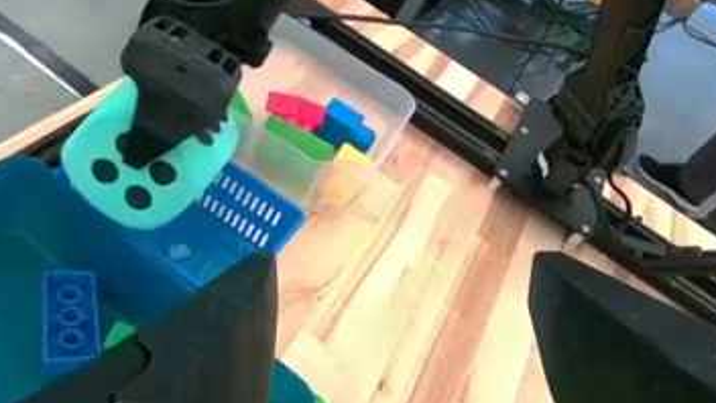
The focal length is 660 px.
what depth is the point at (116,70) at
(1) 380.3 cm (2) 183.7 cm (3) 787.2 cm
2
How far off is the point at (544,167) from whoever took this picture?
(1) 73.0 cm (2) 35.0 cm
1
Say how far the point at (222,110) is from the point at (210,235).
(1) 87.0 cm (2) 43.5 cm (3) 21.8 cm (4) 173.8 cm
3
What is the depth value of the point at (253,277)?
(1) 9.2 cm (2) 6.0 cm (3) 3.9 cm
1
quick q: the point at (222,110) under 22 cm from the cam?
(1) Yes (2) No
2
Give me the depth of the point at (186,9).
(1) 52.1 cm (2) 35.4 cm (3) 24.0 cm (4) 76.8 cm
2
